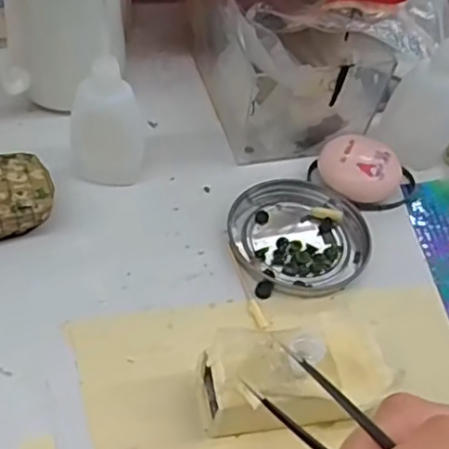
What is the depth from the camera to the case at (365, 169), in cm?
38.6
